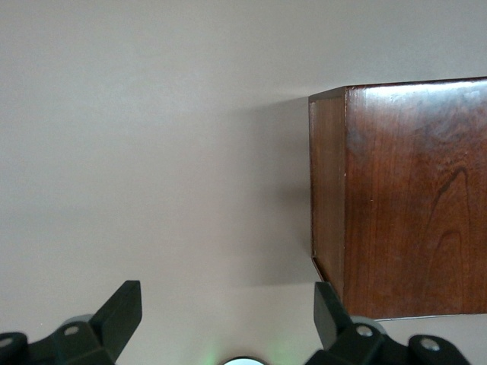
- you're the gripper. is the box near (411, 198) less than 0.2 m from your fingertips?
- Nope
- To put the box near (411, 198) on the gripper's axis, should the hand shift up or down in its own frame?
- Up
